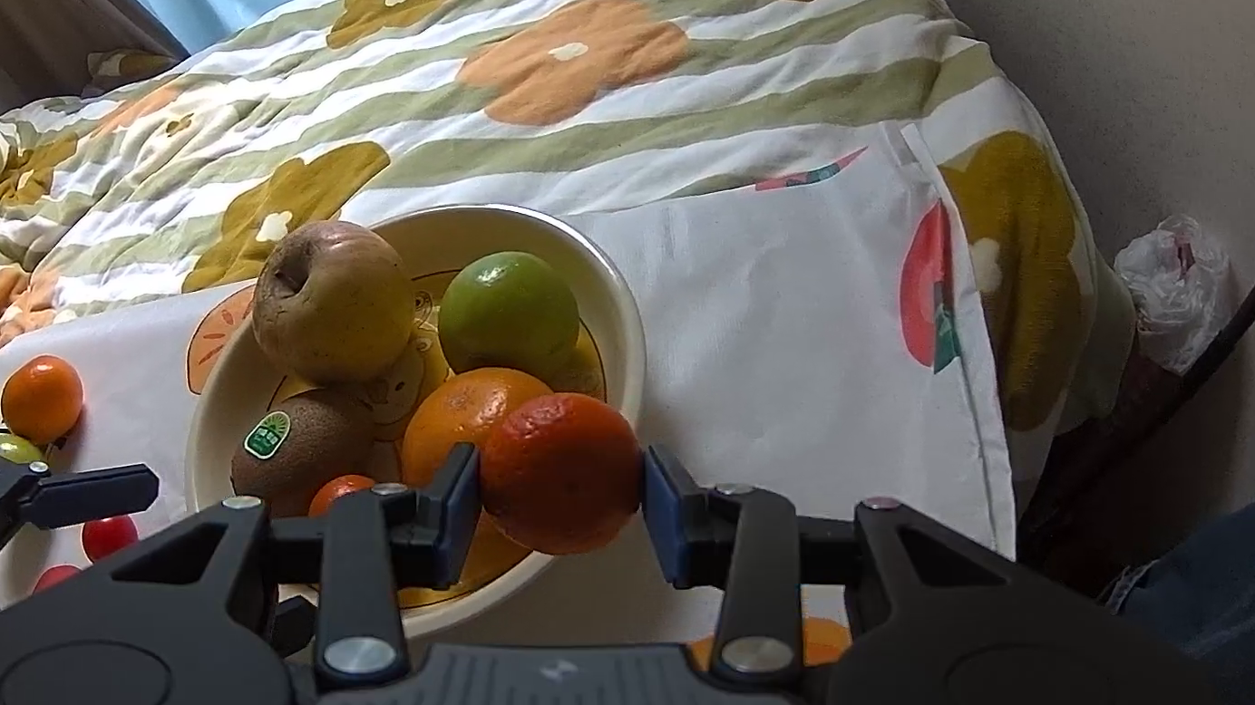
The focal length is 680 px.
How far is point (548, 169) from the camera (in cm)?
68.0
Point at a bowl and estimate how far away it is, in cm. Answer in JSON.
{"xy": [434, 239], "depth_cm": 32.3}
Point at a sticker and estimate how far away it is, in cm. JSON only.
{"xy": [273, 428], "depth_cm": 24.5}
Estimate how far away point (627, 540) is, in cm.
22.6
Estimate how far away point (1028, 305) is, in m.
0.436
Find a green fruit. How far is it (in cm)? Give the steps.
Pixel: (510, 313)
Edge pixels: (439, 309), (578, 318)
Size in the image = sqrt((578 - 439)**2 + (318 - 309)**2) = 139 px
Physical size ~ 5.4 cm
Depth = focal length * physical size / size in the image = 680 * 5.4 / 139 = 26.4 cm
